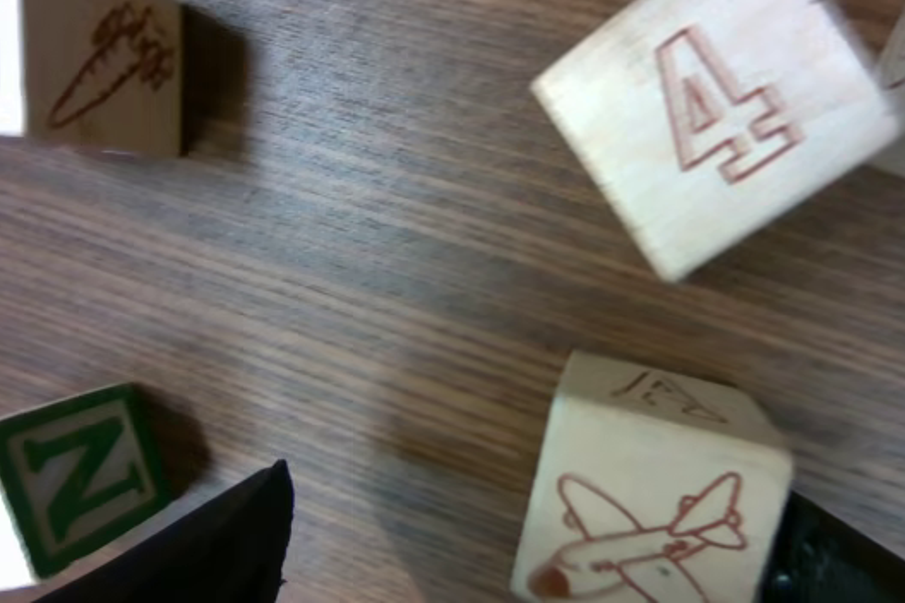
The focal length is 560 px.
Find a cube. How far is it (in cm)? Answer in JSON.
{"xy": [664, 471], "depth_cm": 7.0}
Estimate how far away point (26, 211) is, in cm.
12.1
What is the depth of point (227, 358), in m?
0.115
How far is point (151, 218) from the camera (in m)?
0.115
